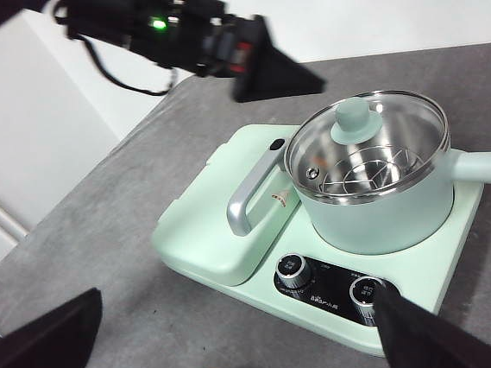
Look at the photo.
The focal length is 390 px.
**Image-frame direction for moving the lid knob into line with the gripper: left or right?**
left

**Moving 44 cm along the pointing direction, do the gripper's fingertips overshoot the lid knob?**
yes

